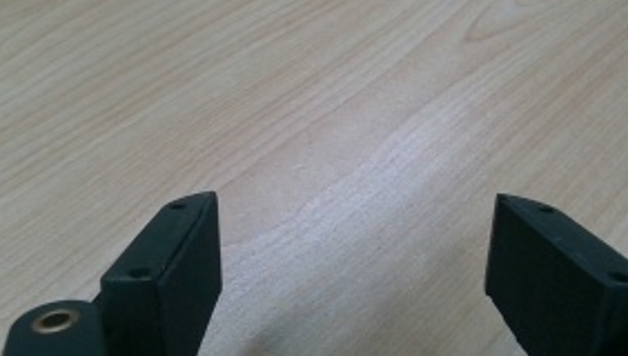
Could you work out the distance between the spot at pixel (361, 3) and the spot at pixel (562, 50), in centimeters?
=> approx 7.6 centimeters
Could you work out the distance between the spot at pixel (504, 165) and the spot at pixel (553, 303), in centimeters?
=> approx 7.7 centimeters
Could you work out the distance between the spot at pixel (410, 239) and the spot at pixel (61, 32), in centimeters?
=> approx 15.4 centimeters
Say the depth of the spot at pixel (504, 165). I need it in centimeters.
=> Depth: 14.7 centimeters.
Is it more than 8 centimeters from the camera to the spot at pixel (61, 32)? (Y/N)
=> Y.
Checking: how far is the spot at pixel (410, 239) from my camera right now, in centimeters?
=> Its depth is about 13.3 centimeters.
